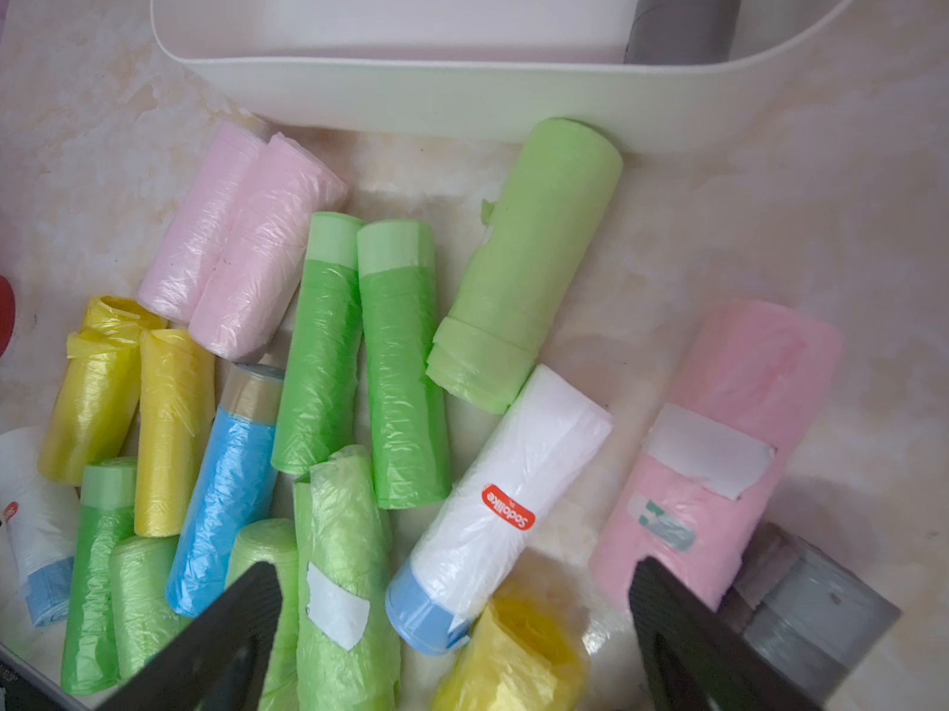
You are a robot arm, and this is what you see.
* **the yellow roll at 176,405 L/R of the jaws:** left
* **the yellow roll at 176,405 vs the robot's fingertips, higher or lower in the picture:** higher
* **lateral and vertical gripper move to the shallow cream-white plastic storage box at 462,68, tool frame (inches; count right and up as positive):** 0.2, 4.5
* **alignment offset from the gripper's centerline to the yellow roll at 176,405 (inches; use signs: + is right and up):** -7.1, -2.2
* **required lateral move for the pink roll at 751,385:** right
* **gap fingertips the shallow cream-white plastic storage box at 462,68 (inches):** 7.4
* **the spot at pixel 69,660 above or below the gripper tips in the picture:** below
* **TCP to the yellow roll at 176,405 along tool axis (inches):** 6.2
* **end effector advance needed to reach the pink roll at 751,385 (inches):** 2.8
